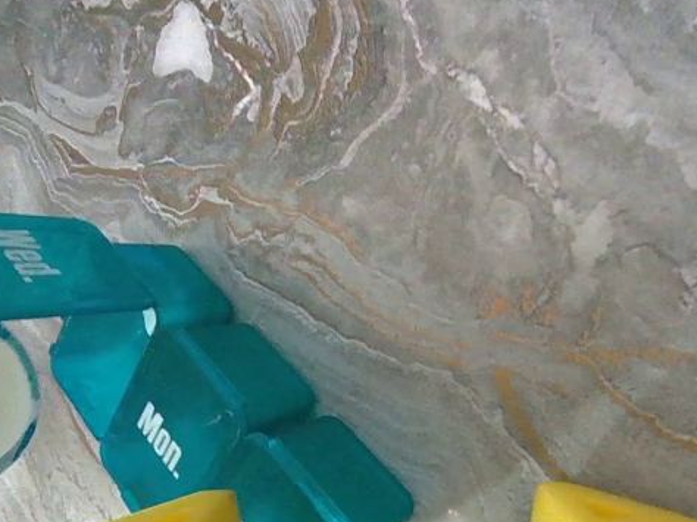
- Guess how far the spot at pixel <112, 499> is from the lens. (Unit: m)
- It's 0.161 meters away.
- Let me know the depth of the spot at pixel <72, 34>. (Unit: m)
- 0.168 meters, roughly.
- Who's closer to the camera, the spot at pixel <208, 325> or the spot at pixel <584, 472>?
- The spot at pixel <584, 472>, I think.
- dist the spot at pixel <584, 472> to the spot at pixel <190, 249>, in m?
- Around 0.099 meters, point to point.
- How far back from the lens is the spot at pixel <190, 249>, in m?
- Its depth is about 0.141 meters.
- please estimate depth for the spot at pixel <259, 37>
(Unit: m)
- Somewhere near 0.127 meters.
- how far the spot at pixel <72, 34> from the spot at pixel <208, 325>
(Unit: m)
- Close to 0.102 meters.
